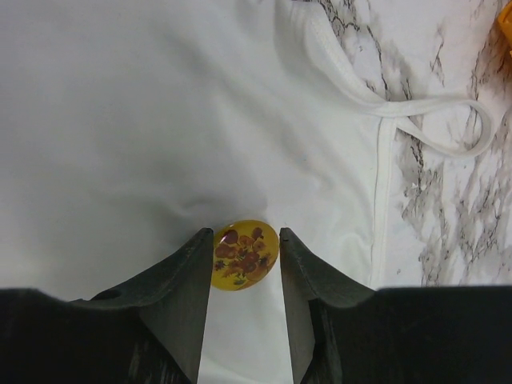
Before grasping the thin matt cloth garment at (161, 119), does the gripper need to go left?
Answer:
Yes
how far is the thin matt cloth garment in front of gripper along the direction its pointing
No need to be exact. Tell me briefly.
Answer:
The thin matt cloth garment is 3 cm ahead.
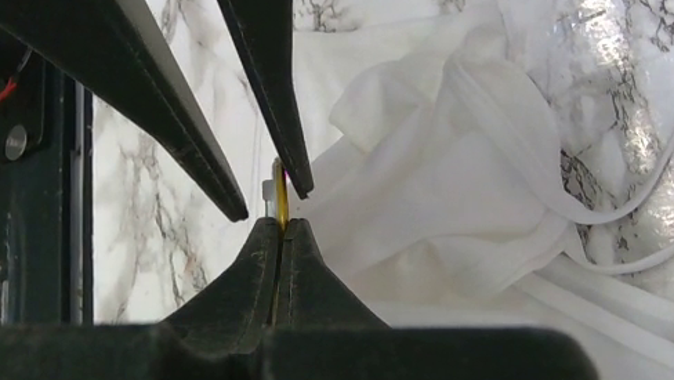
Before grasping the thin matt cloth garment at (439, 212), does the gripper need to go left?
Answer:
No
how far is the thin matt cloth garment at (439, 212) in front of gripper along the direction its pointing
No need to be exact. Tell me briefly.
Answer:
The thin matt cloth garment at (439, 212) is 3 cm ahead.
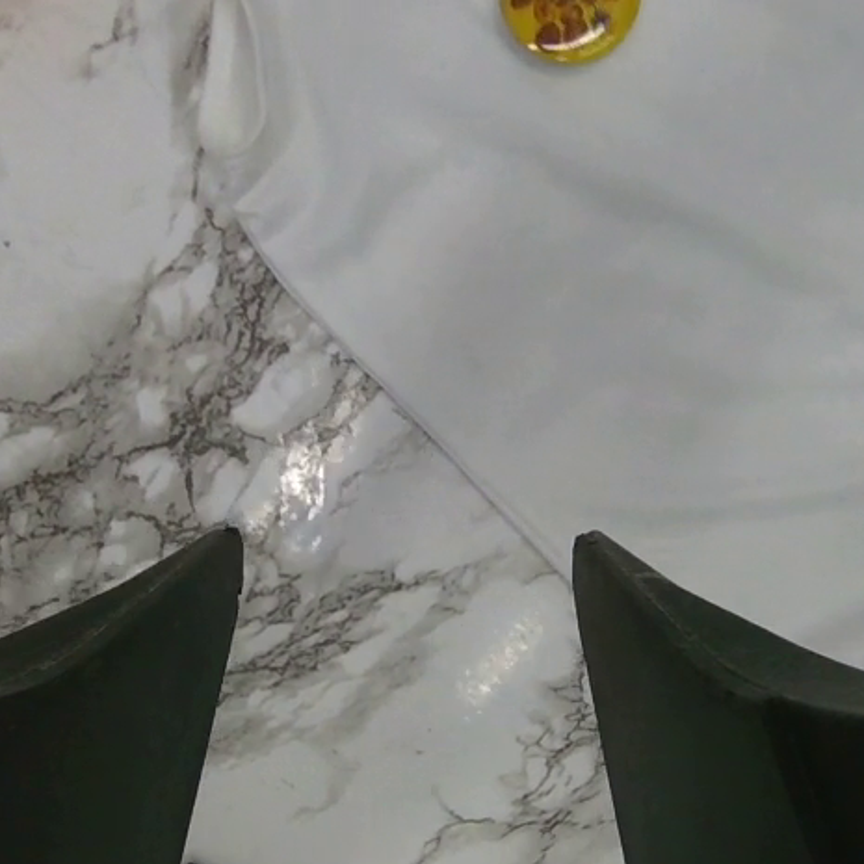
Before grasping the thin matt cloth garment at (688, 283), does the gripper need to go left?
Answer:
No
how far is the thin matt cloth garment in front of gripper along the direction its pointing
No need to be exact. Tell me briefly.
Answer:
The thin matt cloth garment is 12 cm ahead.
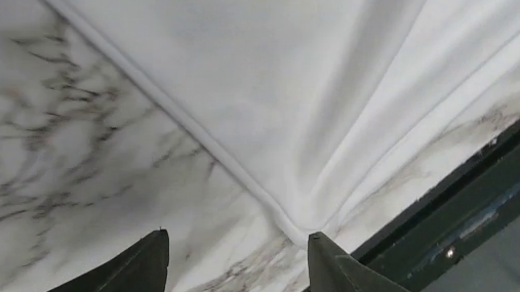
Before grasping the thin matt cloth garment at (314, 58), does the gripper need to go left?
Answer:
No
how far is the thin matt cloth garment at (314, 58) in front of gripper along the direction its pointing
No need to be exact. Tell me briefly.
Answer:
The thin matt cloth garment at (314, 58) is 5 cm ahead.
